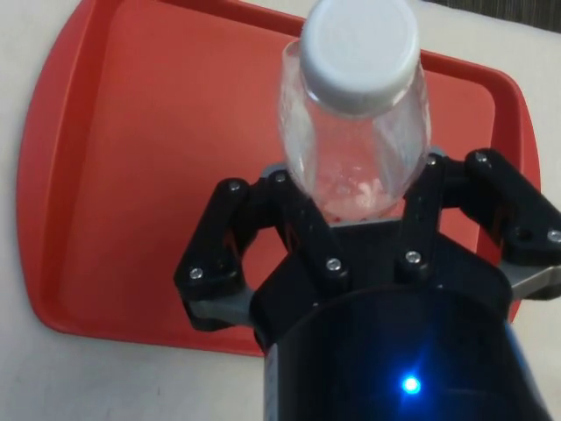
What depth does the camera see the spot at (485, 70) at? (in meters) 0.450 m
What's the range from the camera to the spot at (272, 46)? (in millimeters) 424 mm
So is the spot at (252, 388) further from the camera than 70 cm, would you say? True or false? false
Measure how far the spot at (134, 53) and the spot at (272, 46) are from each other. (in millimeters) 106 mm
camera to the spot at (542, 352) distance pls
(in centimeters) 46.3 cm
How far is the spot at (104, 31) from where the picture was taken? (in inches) 15.4 in
